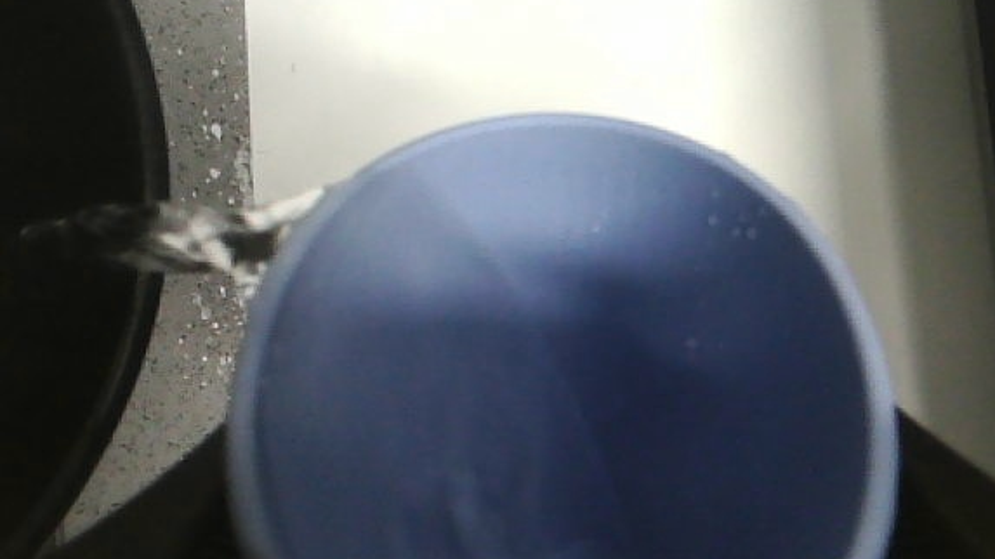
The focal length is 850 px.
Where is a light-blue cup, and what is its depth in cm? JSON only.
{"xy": [565, 396], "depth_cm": 16.1}
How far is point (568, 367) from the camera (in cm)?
15.8
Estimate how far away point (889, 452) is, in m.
0.089
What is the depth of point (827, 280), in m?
0.112
